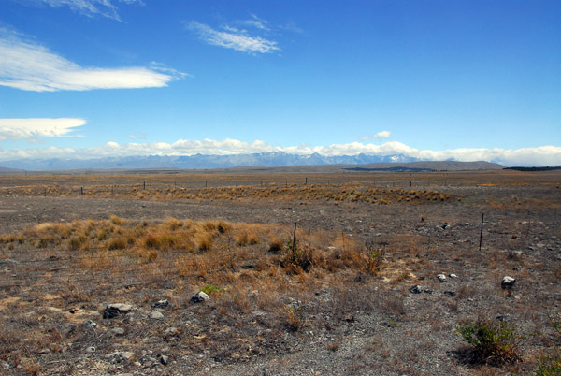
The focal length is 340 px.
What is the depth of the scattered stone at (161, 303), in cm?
730.9
